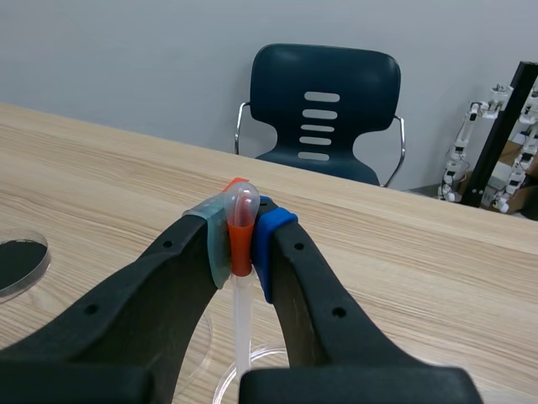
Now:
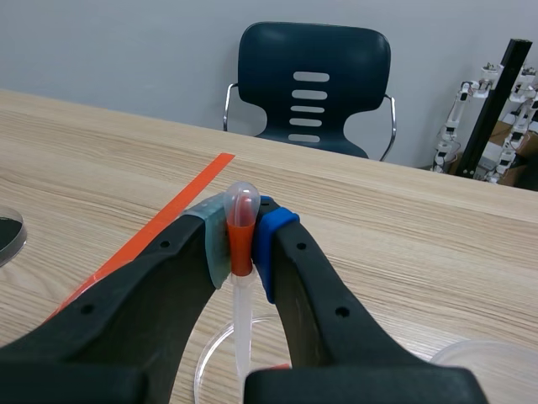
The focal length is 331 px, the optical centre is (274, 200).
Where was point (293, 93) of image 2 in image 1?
[304, 112]
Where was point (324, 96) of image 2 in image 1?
[335, 116]
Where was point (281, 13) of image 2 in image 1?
[293, 34]
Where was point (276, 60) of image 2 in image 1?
[288, 80]
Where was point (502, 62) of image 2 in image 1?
[511, 84]
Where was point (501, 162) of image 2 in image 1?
[511, 183]
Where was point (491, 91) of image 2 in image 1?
[500, 112]
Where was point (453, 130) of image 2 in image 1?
[462, 149]
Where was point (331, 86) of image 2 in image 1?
[341, 106]
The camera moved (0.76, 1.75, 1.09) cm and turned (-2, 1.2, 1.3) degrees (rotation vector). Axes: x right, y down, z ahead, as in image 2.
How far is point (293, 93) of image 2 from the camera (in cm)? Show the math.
Match in image 1: (304, 112)
Lens distortion: small
Without the rotation = (304, 112) rotated by (2, -1.2, -1.3) degrees = (295, 99)
Shift in y = 99 - 93 = 6 px, too small to triangulate
Estimated depth ≈ 104.6 cm
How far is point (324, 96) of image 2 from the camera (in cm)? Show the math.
Match in image 1: (335, 116)
Lens distortion: small
Without the rotation = (335, 116) rotated by (2, -1.2, -1.3) degrees = (326, 103)
Shift in y = 103 - 96 = 7 px, too small to triangulate
Estimated depth ≈ 104.5 cm
